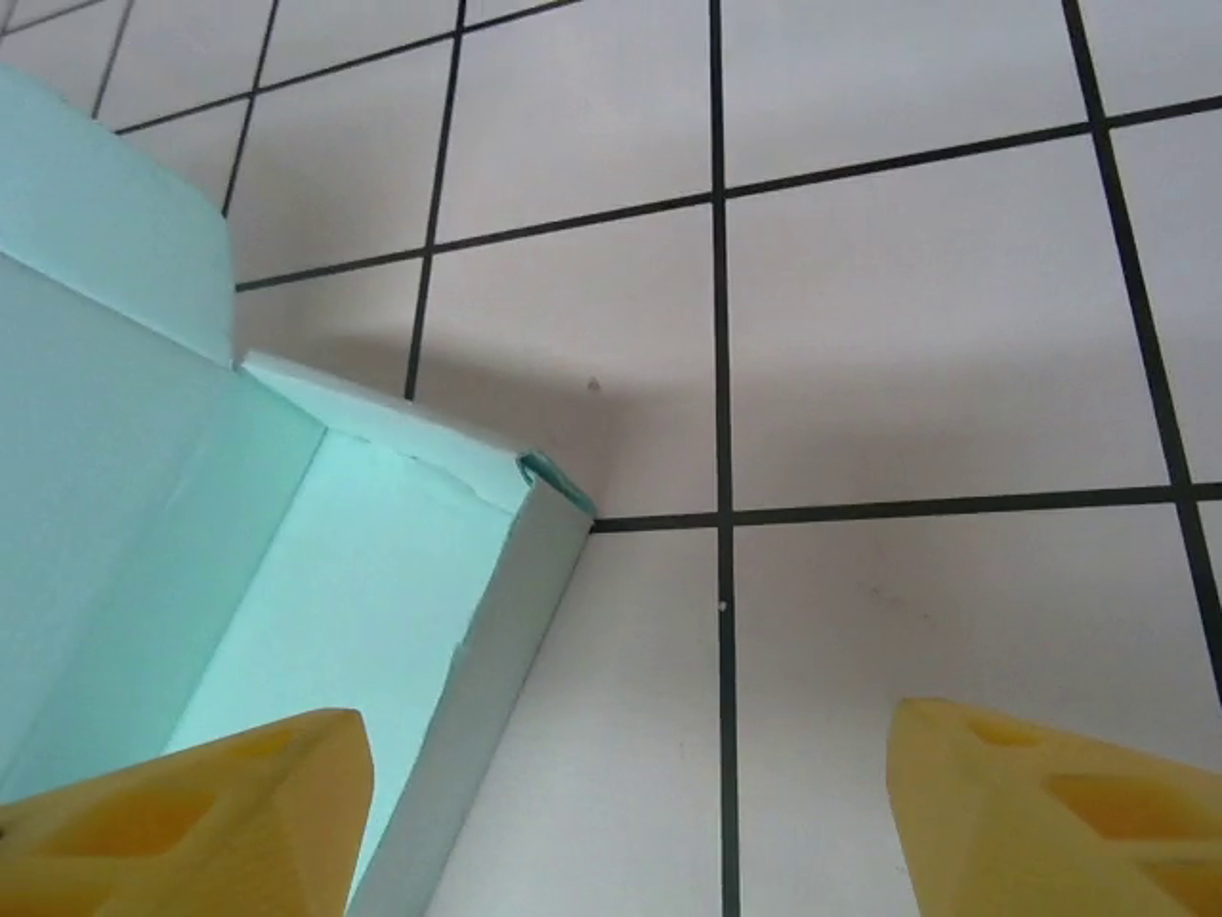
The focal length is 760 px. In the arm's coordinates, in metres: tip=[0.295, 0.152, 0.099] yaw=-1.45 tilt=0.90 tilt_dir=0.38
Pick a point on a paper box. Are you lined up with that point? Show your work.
Paper box: pixel (256, 543)
Where the gripper would land if lowered straight down: (751, 761)
Gap right in the image: about -0.145 m
Gap up in the image: about 0.066 m
Image right, in the arm's axes = (cos(yaw), sin(yaw)) = (cos(-1.45), sin(-1.45)) = (0.121, -0.993)
Image up, in the arm's axes = (-sin(yaw), cos(yaw)) = (0.993, 0.121)
Move = gap right * image right + gap up * image up = -0.145 * (0.121, -0.993) + 0.066 * (0.993, 0.121) = (0.048, 0.152) m
Goal = tip + move = (0.295, 0.152) + (0.048, 0.152) = (0.343, 0.304) m
Length of the move = sqrt(0.048^2 + 0.152^2) = 0.159 m
Lined up (within 0.02 m)? 0.159 >= 0.02, so no
